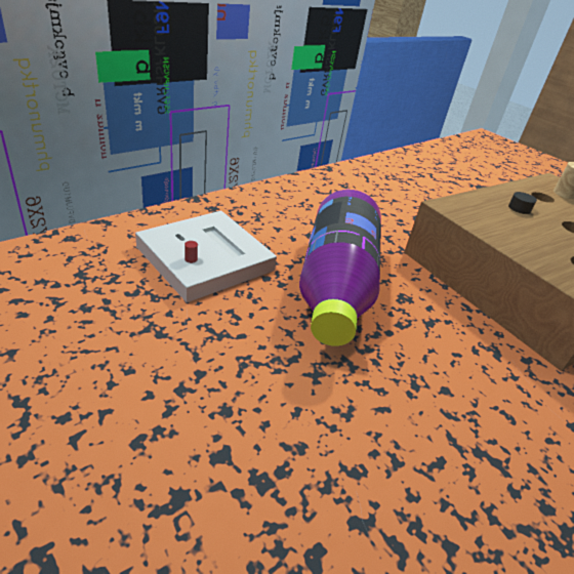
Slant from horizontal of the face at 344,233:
7 degrees
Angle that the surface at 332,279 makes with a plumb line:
56 degrees
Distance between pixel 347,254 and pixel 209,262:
11.5 cm
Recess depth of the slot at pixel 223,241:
0.4 cm
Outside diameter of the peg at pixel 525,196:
2.1 cm
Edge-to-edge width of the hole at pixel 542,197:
2.3 cm
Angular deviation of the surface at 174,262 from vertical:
90 degrees
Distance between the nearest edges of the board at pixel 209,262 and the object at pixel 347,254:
2.6 cm
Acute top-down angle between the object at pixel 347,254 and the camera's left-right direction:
80 degrees
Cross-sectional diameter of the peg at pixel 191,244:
1.1 cm
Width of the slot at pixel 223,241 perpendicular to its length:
1.3 cm
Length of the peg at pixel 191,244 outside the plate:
1.5 cm
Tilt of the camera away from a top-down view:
53 degrees
